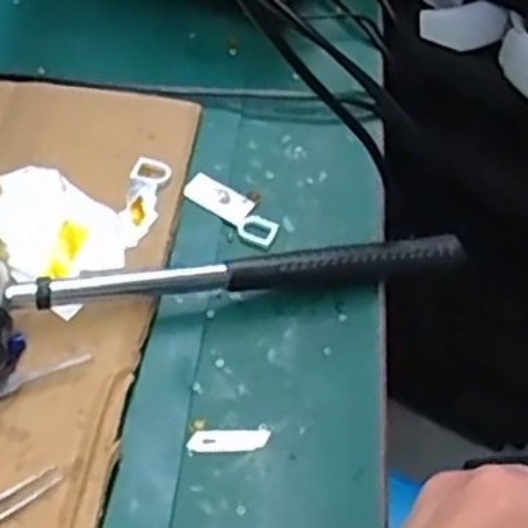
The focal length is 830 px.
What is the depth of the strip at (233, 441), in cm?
38.5
